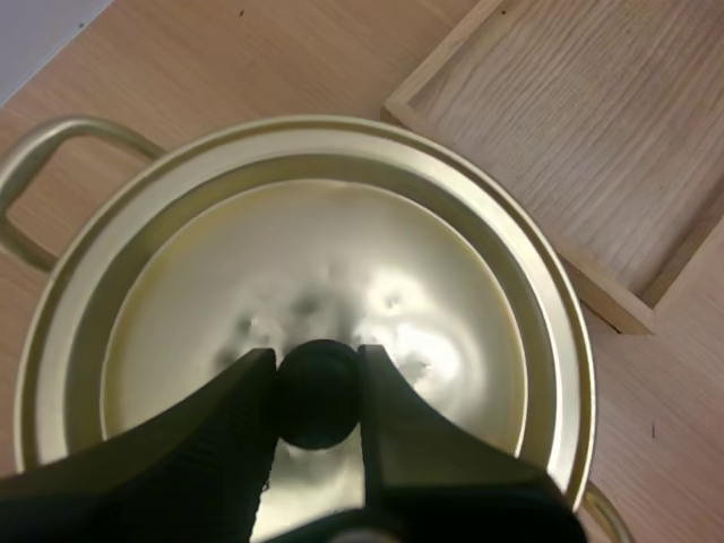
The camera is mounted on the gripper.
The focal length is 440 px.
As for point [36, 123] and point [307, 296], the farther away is point [36, 123].
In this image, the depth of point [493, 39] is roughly 8.7 inches.
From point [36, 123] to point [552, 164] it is 9.9 inches.
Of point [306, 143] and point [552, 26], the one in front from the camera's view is point [306, 143].
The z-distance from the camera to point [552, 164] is 8.5 inches.
